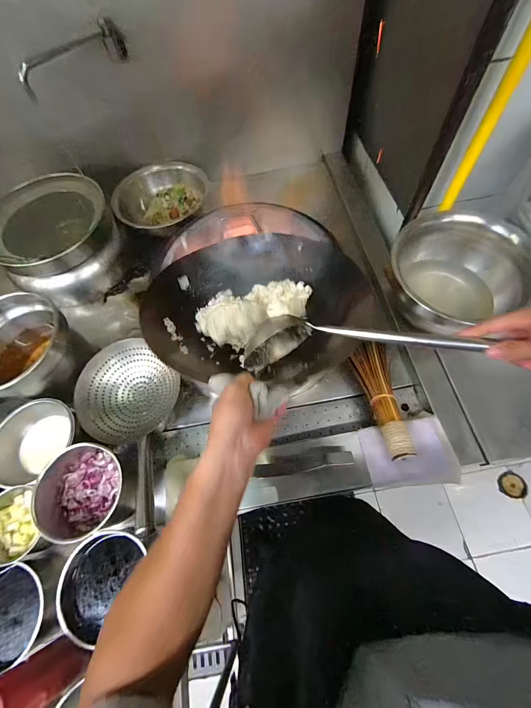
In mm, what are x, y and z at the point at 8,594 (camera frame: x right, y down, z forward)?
(-467, 437, 539)

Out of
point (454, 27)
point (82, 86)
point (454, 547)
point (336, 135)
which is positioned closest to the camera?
point (454, 27)

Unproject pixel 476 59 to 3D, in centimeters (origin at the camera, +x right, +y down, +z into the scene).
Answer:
(38.2, -53.5, 53.8)

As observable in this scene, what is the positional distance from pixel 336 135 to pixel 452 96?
1.690 feet

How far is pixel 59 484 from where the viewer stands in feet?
1.90

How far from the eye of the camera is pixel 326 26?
33.30 inches

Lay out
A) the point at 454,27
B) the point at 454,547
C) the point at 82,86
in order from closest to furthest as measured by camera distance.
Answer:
the point at 454,27
the point at 82,86
the point at 454,547

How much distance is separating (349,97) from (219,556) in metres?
1.26

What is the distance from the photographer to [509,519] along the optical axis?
4.333 ft

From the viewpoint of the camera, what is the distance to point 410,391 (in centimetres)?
70.0

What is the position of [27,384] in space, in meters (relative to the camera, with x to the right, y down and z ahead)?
(-0.507, 0.065, 0.632)

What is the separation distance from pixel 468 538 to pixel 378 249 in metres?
1.41

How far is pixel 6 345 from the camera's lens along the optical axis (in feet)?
2.24

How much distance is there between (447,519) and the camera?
128.9 cm

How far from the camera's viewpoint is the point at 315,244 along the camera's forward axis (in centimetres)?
69.4

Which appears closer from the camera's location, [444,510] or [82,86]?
[82,86]

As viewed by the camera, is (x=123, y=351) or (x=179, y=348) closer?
(x=179, y=348)

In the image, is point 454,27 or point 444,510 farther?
point 444,510

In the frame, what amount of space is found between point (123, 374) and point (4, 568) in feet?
1.36

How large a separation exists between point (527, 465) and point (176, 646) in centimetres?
169.7

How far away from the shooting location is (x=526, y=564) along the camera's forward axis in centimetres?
117.1

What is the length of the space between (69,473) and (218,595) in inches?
31.86

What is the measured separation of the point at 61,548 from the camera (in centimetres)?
60.3
